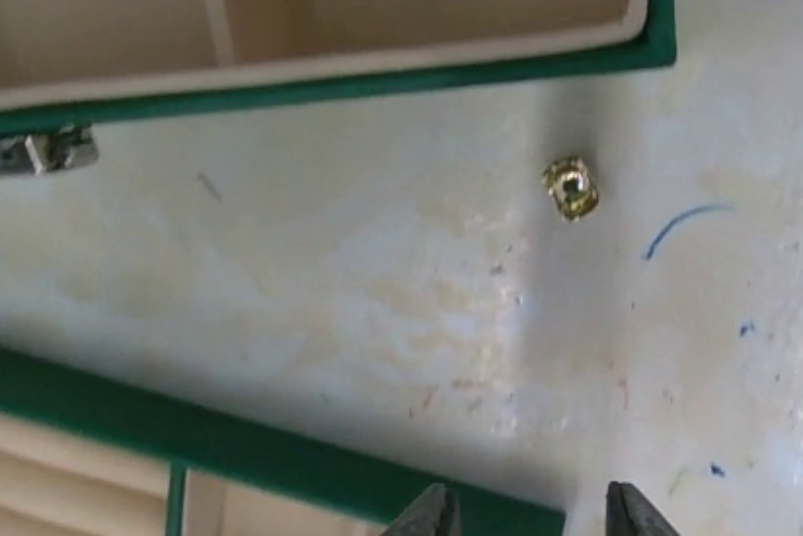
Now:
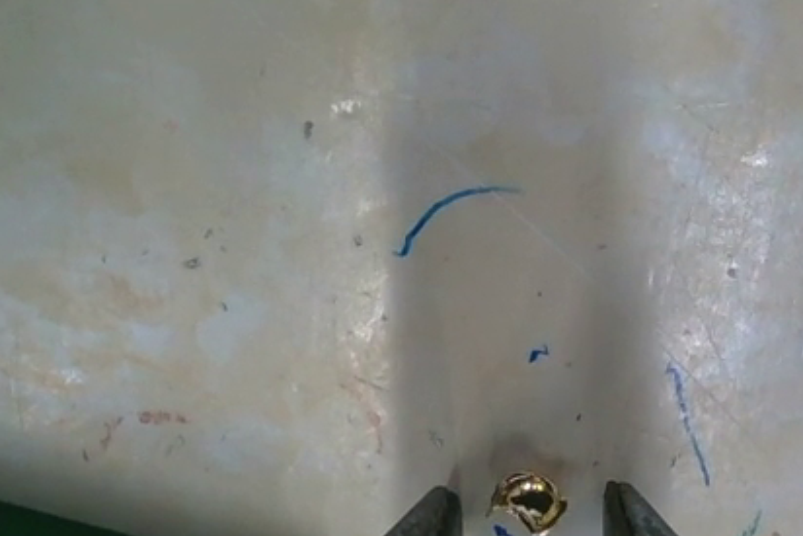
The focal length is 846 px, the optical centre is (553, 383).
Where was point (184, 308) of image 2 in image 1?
[489, 303]
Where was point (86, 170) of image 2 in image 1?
[429, 208]
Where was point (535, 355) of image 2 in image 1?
[744, 330]
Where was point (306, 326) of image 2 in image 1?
[576, 313]
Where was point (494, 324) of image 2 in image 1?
[713, 307]
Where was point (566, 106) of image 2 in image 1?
[769, 144]
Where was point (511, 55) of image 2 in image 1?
[729, 111]
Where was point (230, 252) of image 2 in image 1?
[525, 261]
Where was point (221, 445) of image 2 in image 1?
[509, 404]
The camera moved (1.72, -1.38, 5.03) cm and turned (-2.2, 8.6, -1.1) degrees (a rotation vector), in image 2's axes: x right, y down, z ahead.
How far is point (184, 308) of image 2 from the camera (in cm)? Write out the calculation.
In image 1: (489, 303)
Lens distortion: small
Without the rotation = (489, 303) rotated by (2.2, -8.6, 1.1) degrees = (360, 265)
Parallax in x = 360 - 184 = 176 px
Pixels from centre = 360 - 553 = -193 px
Depth = (focal length × move right - pixels from centre × move ahead) / parallax = (846 × 1.72 - (-193) × 5.03) / 176 = (1455.12 - (-970.79)) / 176 = 2425.91 / 176 = 13.8 cm
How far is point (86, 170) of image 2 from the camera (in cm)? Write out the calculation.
In image 1: (429, 208)
Lens distortion: small
Without the rotation = (429, 208) rotated by (2.2, -8.6, 1.1) degrees = (297, 163)
Parallax in x = 297 - 86 = 211 px
Pixels from centre = 297 - 553 = -256 px
Depth = (focal length × move right - pixels from centre × move ahead) / parallax = (846 × 1.72 - (-256) × 5.03) / 211 = (1455.12 - (-1287.68)) / 211 = 2742.8 / 211 = 13.0 cm
